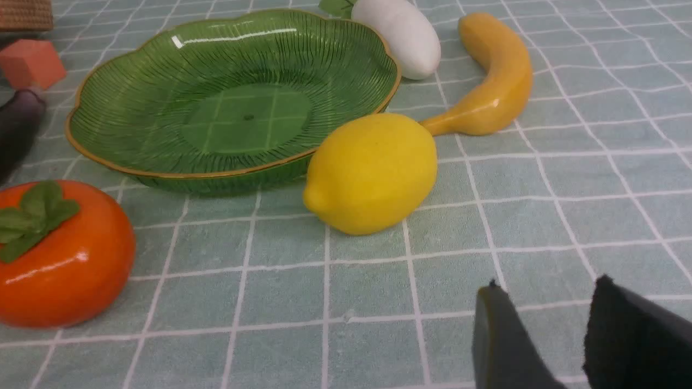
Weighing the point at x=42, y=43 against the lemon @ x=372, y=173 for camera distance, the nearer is the lemon @ x=372, y=173.
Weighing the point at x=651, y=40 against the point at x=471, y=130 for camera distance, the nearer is the point at x=471, y=130.
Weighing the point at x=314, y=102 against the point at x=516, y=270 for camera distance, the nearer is the point at x=516, y=270.
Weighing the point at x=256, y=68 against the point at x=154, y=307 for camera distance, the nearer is the point at x=154, y=307.
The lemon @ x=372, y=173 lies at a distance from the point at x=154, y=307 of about 5.6 in.
